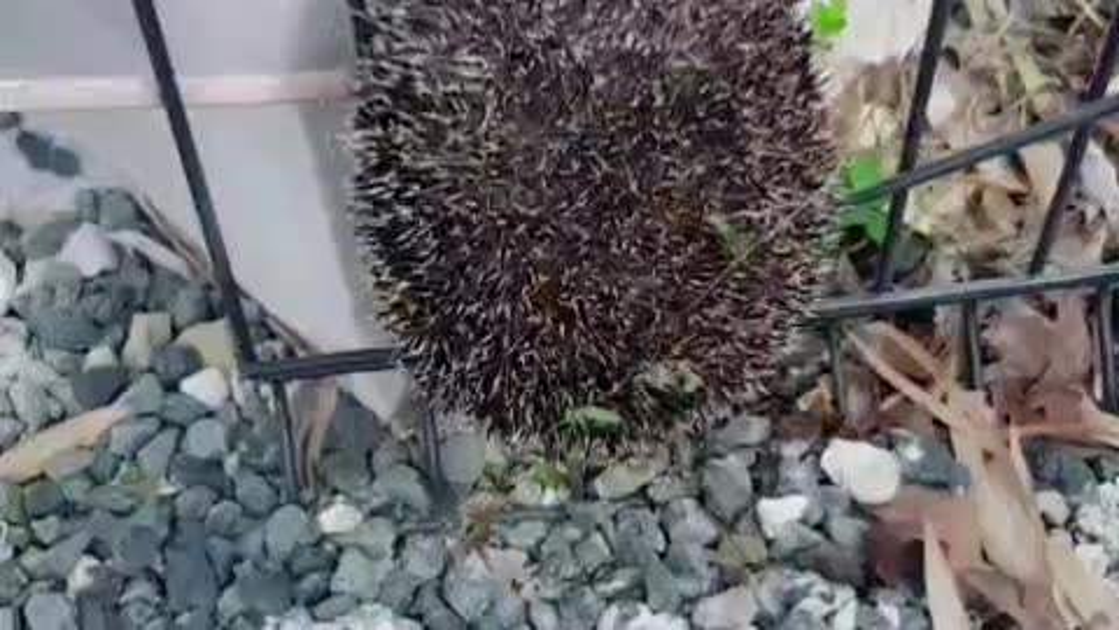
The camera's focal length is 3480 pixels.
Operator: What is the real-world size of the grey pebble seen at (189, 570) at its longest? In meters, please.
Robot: 0.03 meters
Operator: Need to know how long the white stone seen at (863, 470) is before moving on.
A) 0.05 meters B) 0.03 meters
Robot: B)
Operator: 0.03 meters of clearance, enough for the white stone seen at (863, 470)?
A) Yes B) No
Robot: A)
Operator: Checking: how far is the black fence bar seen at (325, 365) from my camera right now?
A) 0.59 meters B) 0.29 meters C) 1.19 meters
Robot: C)
